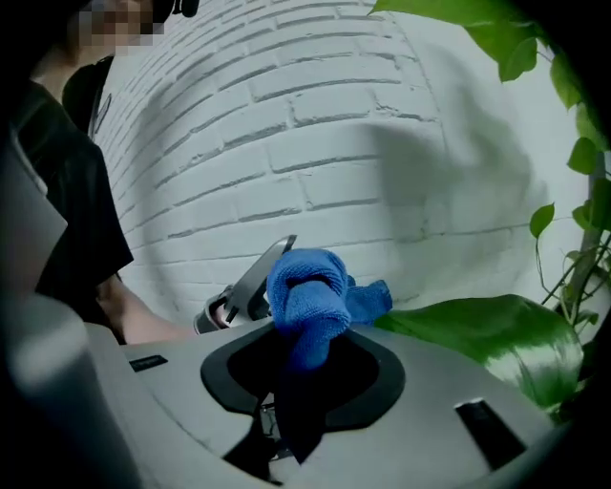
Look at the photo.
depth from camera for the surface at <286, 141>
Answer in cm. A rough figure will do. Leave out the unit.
20
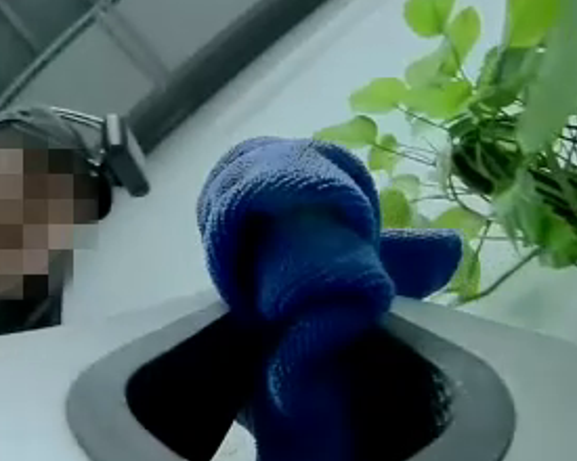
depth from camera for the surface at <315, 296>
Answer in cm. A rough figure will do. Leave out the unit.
8
